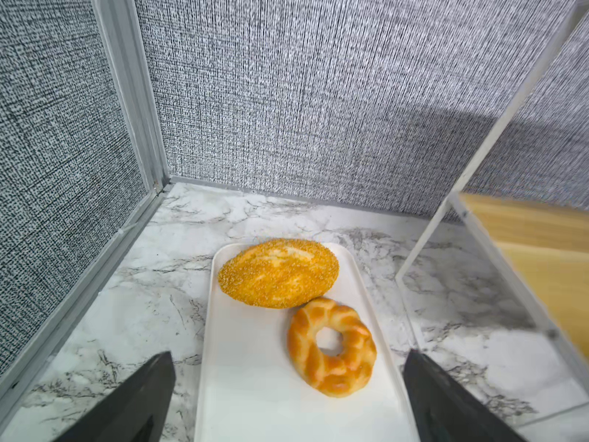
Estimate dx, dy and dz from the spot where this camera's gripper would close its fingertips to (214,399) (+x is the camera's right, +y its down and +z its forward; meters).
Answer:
(-0.075, 0.113, 0.143)

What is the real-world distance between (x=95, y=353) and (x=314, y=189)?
0.43 meters

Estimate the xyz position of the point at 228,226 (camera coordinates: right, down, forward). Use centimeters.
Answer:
(-11.2, 0.9, 41.7)

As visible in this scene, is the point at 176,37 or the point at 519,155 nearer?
the point at 176,37

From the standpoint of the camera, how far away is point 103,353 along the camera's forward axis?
0.823ft

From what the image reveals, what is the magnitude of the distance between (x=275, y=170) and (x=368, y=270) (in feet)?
0.87

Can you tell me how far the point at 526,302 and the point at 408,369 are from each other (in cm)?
17.3

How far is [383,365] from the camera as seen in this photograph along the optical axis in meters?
0.29

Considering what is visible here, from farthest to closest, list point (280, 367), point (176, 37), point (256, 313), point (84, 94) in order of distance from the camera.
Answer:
point (176, 37) > point (84, 94) > point (256, 313) > point (280, 367)

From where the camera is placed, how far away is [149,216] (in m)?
0.40

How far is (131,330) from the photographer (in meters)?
0.27

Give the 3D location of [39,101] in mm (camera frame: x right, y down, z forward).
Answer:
(-306, -134, 285)

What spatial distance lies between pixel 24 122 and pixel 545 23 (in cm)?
71.3

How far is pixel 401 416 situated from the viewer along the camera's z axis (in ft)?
0.85

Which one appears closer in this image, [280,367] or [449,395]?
[449,395]

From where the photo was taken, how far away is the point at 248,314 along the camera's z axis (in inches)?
12.13

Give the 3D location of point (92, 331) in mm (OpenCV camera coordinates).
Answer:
(-225, 115, 263)

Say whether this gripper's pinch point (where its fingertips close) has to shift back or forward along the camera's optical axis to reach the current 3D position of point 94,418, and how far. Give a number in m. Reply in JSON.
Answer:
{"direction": "back", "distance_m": 0.035}

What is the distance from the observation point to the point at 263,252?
31.2 centimetres

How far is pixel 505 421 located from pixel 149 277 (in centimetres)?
44.9

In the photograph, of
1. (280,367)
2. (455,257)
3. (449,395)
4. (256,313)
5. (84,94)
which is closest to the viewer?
(449,395)

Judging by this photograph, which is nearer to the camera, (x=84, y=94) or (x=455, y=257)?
(x=84, y=94)

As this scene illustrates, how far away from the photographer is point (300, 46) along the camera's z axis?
40.5 centimetres

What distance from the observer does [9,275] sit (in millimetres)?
270

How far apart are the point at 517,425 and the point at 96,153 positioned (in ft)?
2.08

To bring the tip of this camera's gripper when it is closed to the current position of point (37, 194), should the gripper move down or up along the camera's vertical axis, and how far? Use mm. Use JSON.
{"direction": "up", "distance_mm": 82}

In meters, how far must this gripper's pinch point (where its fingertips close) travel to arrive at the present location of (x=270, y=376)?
0.20
